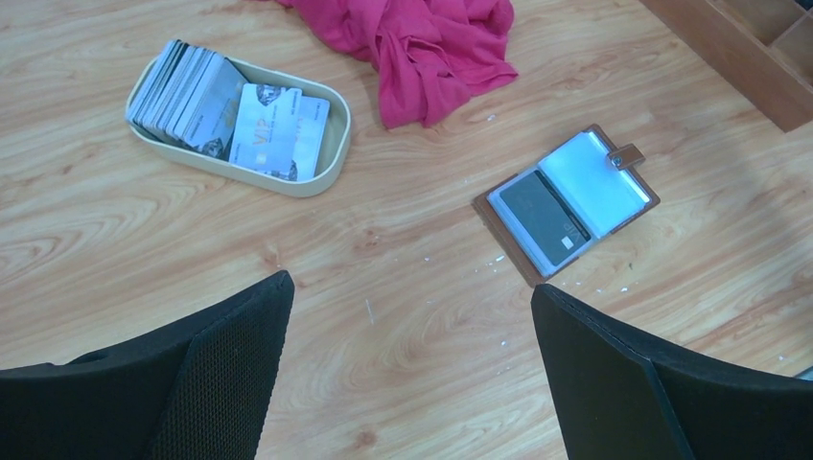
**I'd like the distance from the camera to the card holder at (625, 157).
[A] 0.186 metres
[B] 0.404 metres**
B

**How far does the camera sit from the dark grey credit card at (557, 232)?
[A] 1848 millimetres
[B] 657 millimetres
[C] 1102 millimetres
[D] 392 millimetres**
D

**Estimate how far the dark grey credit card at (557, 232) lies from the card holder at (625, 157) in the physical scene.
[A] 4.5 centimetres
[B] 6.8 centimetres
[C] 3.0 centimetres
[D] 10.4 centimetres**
D

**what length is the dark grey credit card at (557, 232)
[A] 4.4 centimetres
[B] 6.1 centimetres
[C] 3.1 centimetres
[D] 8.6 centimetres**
D

